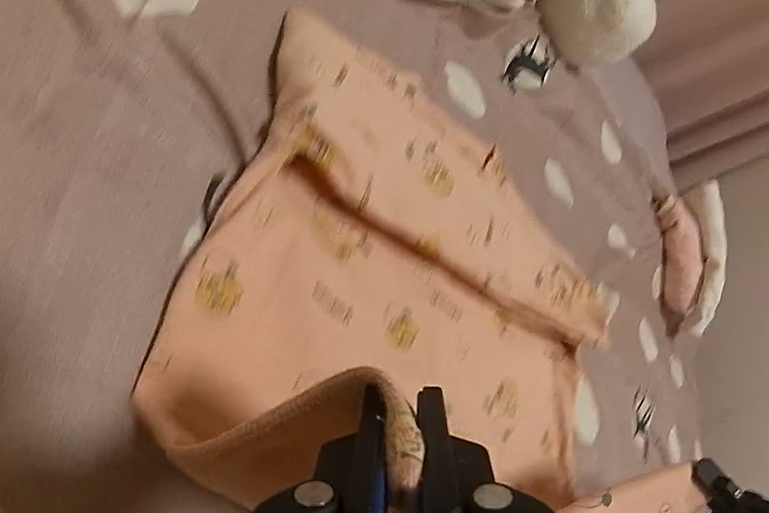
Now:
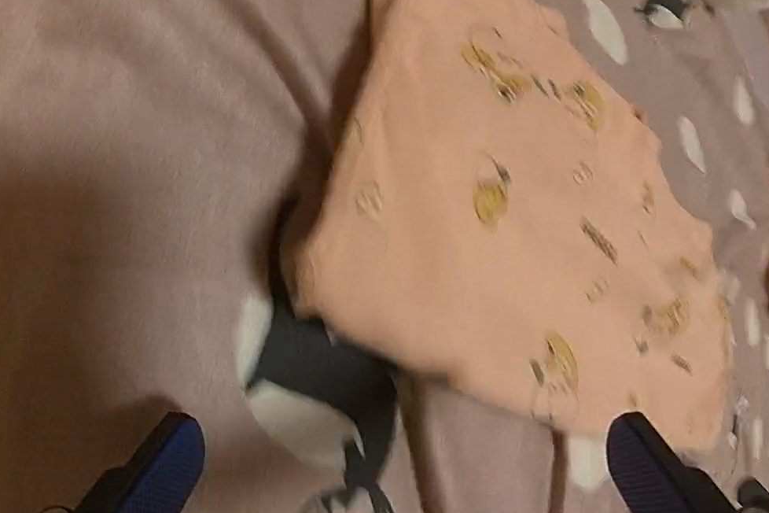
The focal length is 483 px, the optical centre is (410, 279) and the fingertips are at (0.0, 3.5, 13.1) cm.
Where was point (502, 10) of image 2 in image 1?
[370, 78]
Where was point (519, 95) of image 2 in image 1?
[380, 138]
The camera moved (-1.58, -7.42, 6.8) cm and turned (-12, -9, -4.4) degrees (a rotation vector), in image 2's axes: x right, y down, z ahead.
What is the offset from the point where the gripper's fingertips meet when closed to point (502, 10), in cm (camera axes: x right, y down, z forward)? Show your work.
Match in image 1: (370, 78)
Lens distortion: too large to triangulate
Depth ≈ 21.6 cm
Right of the camera ≈ 4.7 cm
Down from the camera ≈ -13.7 cm
Offset = (right, down, depth) - fingertips = (4.7, -13.7, 21.6) - (0.0, 3.5, 13.1) = (4.7, -17.2, 8.5) cm
Between the fingers? no
